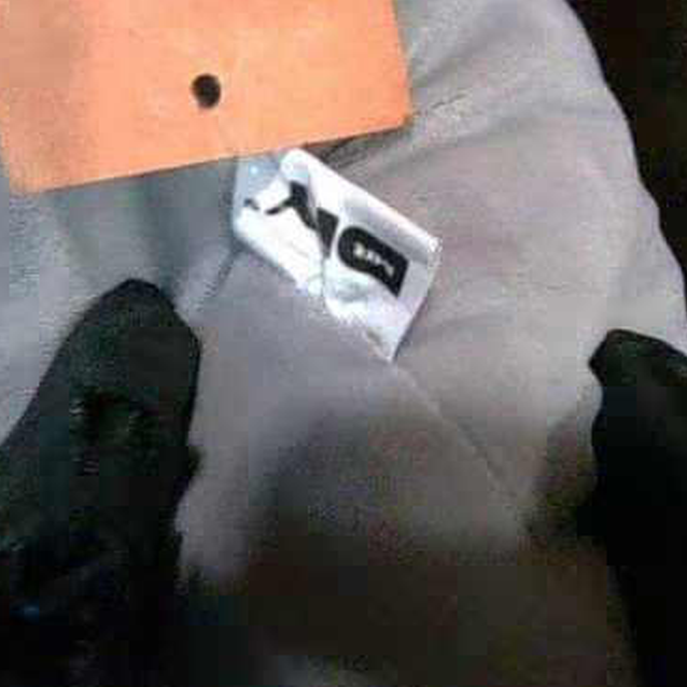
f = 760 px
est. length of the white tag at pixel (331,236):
3 cm.
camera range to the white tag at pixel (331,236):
10 cm.
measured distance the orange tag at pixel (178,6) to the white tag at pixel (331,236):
4 cm.
